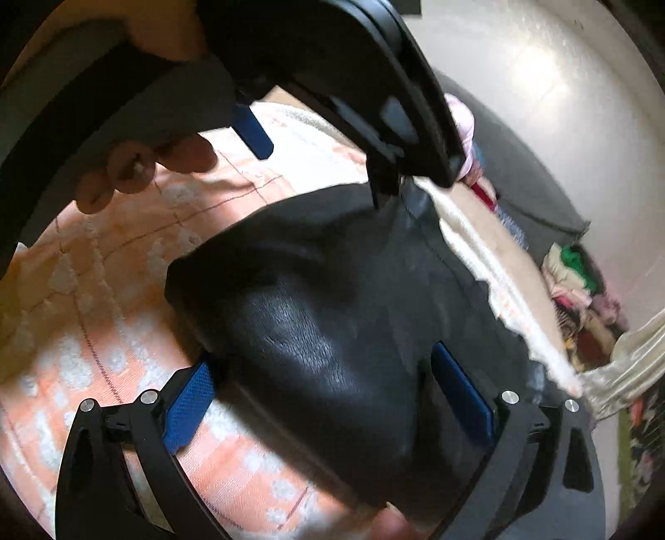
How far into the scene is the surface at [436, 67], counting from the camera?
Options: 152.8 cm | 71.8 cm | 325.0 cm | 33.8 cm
152.8 cm
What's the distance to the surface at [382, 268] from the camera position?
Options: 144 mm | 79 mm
144 mm
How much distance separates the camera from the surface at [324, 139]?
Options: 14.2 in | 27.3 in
14.2 in
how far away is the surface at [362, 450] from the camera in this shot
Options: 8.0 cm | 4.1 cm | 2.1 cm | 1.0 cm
8.0 cm
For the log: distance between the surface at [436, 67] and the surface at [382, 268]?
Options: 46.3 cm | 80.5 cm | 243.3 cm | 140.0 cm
243.3 cm
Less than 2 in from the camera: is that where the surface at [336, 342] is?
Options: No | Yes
No
